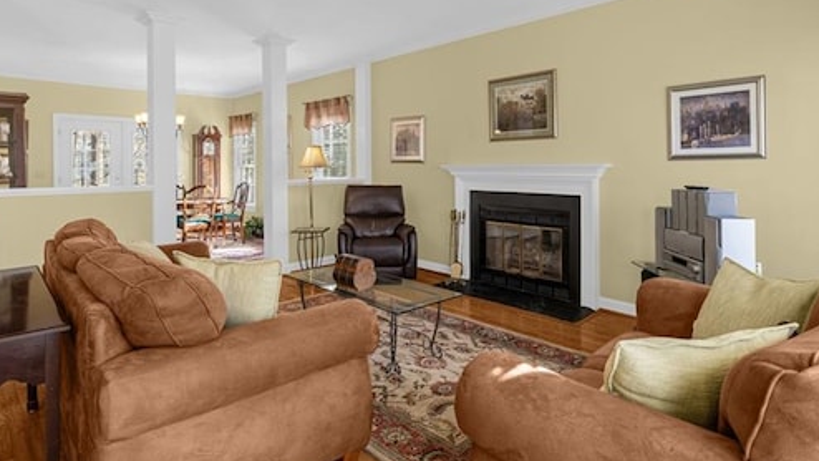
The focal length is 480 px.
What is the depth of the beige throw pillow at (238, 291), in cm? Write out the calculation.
Edges: (172, 258), (281, 268)
True size ≈ 39.7 cm
Size in the image = √((281 − 172)² + (268 − 258)²) = 109 px
Depth = focal length × true size / size in the image = 480 × 39.7 / 109 = 174.8 cm
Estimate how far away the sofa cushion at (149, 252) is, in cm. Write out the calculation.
Edges: (120, 242), (172, 261)
True size ≈ 25.5 cm
Size in the image = √((172 − 120)² + (261 − 242)²) = 55 px
Depth = focal length × true size / size in the image = 480 × 25.5 / 55 = 222.5 cm
